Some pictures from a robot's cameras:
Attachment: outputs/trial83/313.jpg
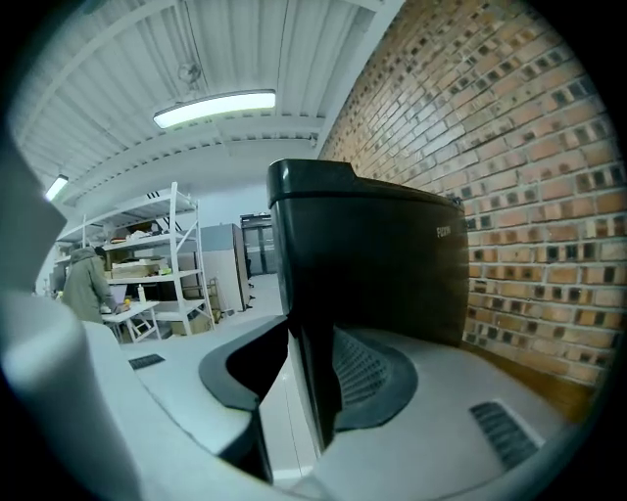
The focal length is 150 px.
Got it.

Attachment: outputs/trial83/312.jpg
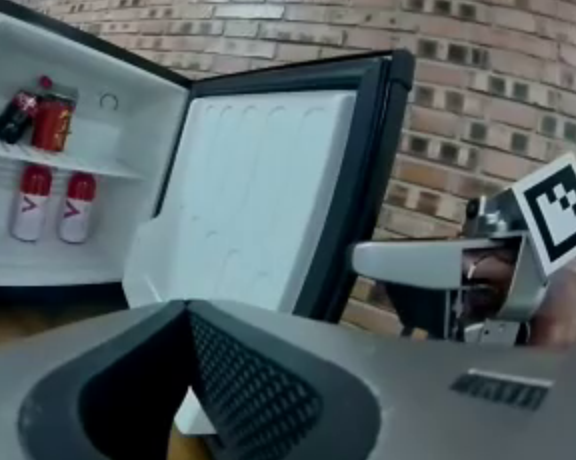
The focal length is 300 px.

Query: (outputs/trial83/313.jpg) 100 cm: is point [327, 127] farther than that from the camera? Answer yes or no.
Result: Yes.
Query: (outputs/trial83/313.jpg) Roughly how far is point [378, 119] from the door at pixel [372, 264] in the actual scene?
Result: Point [378, 119] and the door at pixel [372, 264] sit about 115 cm from each other.
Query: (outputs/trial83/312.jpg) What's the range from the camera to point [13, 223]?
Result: The distance between the lens and point [13, 223] is 47 cm.
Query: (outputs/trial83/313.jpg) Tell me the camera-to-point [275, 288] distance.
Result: The distance between the lens and point [275, 288] is 438 cm.
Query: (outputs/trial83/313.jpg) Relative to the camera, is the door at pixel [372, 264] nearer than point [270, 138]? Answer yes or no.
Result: Yes.
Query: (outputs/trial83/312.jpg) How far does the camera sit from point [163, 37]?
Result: Point [163, 37] sits 84 cm from the camera.
